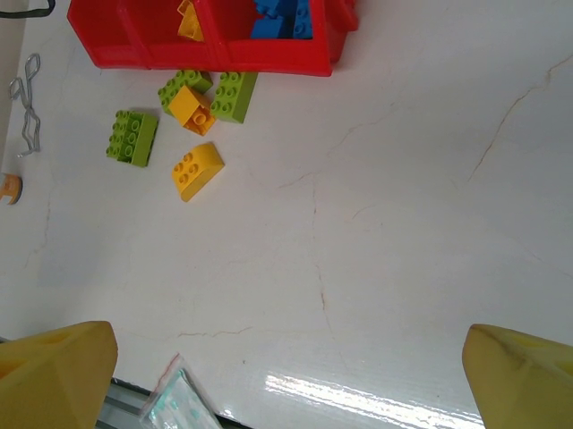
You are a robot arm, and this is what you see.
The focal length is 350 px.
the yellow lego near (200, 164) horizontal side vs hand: Left
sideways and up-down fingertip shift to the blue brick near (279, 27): 0.9cm left, 8.2cm up
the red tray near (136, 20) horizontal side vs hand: Left
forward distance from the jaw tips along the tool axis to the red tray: 34.8cm
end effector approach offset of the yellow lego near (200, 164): 27.5cm
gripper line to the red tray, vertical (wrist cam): 9.1cm up
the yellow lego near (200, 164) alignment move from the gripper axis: 9.1cm left, 4.4cm down
